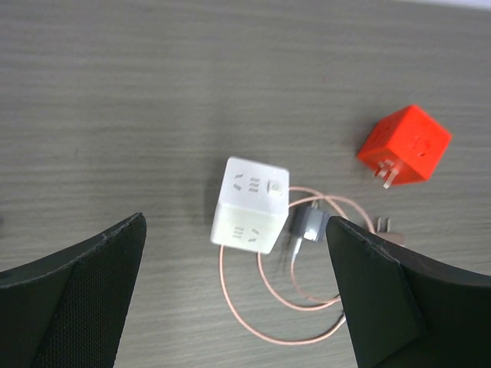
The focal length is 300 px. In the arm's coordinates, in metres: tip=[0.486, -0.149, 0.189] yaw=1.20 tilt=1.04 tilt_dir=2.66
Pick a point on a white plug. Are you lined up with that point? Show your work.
White plug: pixel (251, 212)
Spot straight below the gripper: (215, 226)
Offset right in the image ≈ 0.027 m
Offset up in the image ≈ 0.011 m
Image right, in the arm's axes = (cos(yaw), sin(yaw)) = (cos(1.20), sin(1.20)) = (0.362, 0.932)
Image up, in the arm's axes = (-sin(yaw), cos(yaw)) = (-0.932, 0.362)
Move = offset right · image right + offset up · image up = 0.027 · (0.362, 0.932) + 0.011 · (-0.932, 0.362) = (0.000, 0.029) m
Target = tip + move = (0.486, -0.149) + (0.000, 0.029) = (0.486, -0.120) m
Length of the move = √(0.000² + 0.029²) = 0.029 m
Lined up (within 0.02 m)? 0.029 ≥ 0.02, so no
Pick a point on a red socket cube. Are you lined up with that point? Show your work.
Red socket cube: pixel (406, 145)
Spot straight below the gripper: (215, 226)
Offset right in the image ≈ 0.194 m
Offset up in the image ≈ 0.084 m
Image right, in the arm's axes = (cos(yaw), sin(yaw)) = (cos(1.20), sin(1.20)) = (0.362, 0.932)
Image up, in the arm's axes = (-sin(yaw), cos(yaw)) = (-0.932, 0.362)
Move = offset right · image right + offset up · image up = 0.194 · (0.362, 0.932) + 0.084 · (-0.932, 0.362) = (-0.008, 0.211) m
Target = tip + move = (0.486, -0.149) + (-0.008, 0.211) = (0.478, 0.062) m
Length of the move = √((-0.008)² + 0.211²) = 0.211 m
Lined up (within 0.02 m)? 0.211 ≥ 0.02, so no
